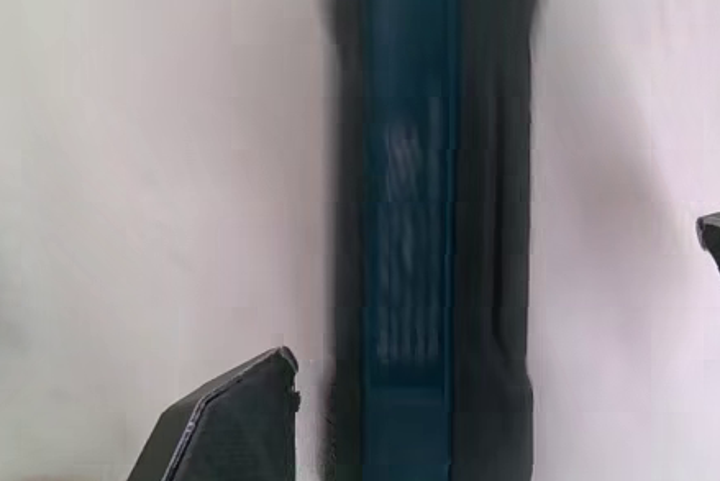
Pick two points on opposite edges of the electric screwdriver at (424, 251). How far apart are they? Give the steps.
Actual size: about 3.0 cm
Edge pixels: (334, 251), (526, 253)
Size in pixels = sqrt((526 - 334)^2 + (253 - 251)^2) = 192 px
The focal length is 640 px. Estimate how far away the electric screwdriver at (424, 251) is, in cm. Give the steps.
Depth = focal length * actual size / size in pixels = 640 * 3.0 / 192 = 10.0 cm
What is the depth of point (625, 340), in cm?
11.4
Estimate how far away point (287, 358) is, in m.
0.11
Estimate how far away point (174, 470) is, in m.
0.07
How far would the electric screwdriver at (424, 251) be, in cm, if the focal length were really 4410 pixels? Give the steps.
Depth = focal length * actual size / size in pixels = 4410 * 3.0 / 192 = 68.9 cm
